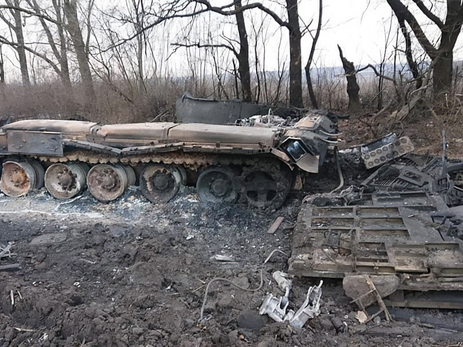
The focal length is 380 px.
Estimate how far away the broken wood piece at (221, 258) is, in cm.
516.0
